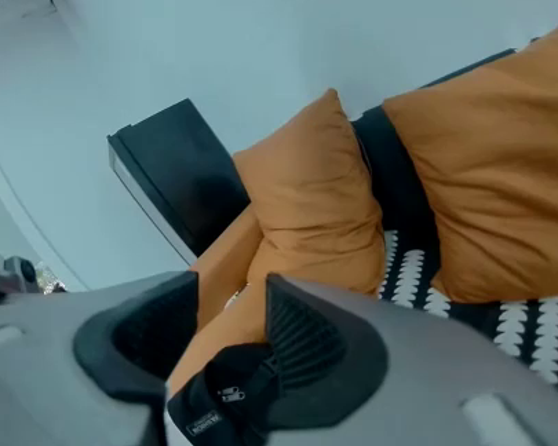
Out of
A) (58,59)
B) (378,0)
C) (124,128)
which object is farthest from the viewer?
(58,59)

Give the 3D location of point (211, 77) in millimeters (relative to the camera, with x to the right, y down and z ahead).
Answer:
(-231, -528, 607)

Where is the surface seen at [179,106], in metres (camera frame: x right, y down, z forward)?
(-0.410, -0.484, 0.710)

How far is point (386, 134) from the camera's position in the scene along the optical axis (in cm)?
40.6

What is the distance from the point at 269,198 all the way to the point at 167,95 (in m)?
0.795

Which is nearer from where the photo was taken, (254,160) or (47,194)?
(254,160)

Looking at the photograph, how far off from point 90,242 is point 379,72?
1716mm

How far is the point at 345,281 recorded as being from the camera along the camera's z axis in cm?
47.6

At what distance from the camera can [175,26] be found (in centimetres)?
47.3

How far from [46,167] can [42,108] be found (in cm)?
44.2

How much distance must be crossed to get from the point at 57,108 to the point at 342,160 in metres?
1.759

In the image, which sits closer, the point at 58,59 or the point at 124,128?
the point at 124,128

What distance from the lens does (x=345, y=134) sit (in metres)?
0.435

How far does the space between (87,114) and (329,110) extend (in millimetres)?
1597

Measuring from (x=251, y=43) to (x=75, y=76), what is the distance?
151.5 centimetres

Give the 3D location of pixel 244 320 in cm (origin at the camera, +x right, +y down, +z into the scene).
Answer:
(-6.3, 20.1, 42.4)

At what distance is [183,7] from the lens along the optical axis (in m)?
0.403

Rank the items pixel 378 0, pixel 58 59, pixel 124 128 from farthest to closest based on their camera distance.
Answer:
pixel 58 59 → pixel 124 128 → pixel 378 0

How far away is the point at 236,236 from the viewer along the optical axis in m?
0.701

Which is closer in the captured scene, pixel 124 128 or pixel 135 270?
pixel 124 128

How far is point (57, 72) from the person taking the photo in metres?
0.675

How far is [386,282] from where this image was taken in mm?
455

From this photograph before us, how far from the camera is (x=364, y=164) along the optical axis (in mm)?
458
